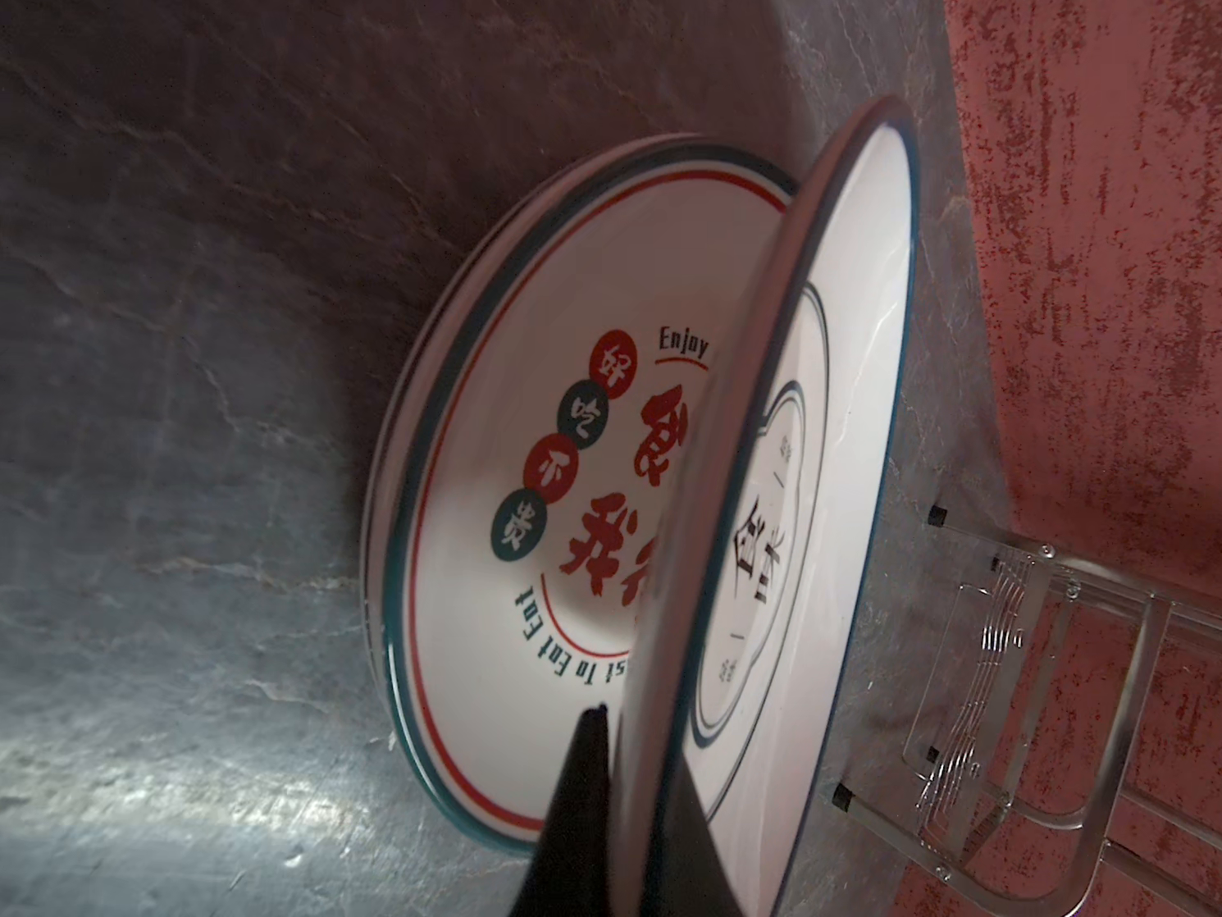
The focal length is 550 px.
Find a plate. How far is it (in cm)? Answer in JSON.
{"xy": [549, 399], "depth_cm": 14.0}
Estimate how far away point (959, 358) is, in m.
0.433
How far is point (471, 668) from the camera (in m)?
0.132
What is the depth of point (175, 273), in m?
0.103
